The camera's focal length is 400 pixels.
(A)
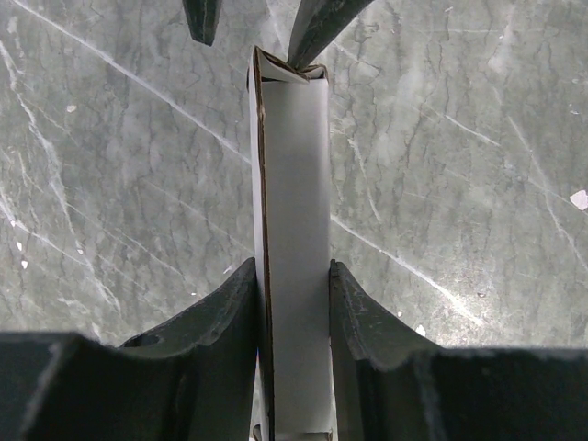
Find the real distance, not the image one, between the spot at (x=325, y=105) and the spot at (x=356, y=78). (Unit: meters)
About 0.08 m.
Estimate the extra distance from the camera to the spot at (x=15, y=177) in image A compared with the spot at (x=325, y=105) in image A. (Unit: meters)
Looks like 0.10 m.
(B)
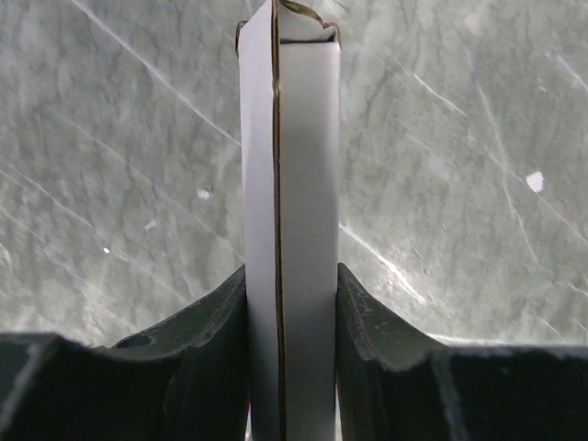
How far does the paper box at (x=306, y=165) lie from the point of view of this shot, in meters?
Depth: 0.10 m.
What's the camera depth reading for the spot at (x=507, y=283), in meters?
It's about 0.20 m away.
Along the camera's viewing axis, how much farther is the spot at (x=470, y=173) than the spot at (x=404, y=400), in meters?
Around 0.14 m deeper.
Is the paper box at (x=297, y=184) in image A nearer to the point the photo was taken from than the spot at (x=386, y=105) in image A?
yes
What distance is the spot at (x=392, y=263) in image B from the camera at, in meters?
That's 0.19 m.
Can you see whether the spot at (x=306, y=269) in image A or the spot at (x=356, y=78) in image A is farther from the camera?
The farther one is the spot at (x=356, y=78) in image A.
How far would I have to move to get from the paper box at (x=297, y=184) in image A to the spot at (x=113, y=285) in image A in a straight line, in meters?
Just about 0.15 m.
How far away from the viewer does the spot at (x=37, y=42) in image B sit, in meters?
It's roughly 0.17 m from the lens.
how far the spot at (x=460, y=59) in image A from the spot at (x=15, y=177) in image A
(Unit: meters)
Best guess: 0.25 m.
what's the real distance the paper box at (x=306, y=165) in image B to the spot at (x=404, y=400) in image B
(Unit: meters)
About 0.07 m apart.
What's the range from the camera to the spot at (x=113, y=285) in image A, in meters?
It's 0.23 m away.
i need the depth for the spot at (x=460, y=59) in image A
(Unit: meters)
Close to 0.20 m.
